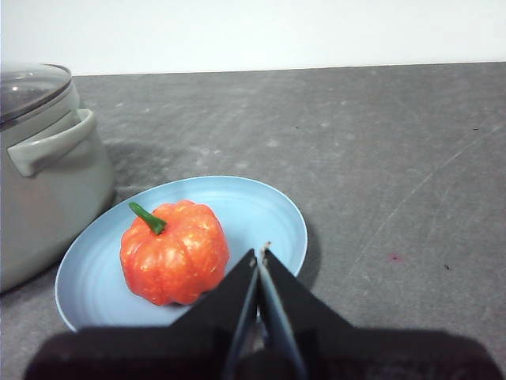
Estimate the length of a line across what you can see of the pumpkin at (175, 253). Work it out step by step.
Actual size: about 7.4 cm
Edges: (123, 271), (224, 237)
Size in the image = sqrt((224 - 123)^2 + (271 - 237)^2) = 107 px
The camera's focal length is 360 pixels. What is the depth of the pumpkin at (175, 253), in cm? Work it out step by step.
Depth = focal length * actual size / size in the image = 360 * 7.4 / 107 = 24.9 cm
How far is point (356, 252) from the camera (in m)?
0.295
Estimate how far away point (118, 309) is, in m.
0.270
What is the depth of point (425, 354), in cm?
5.3
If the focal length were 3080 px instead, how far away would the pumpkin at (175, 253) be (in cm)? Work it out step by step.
Depth = focal length * actual size / size in the image = 3080 * 7.4 / 107 = 213.0 cm
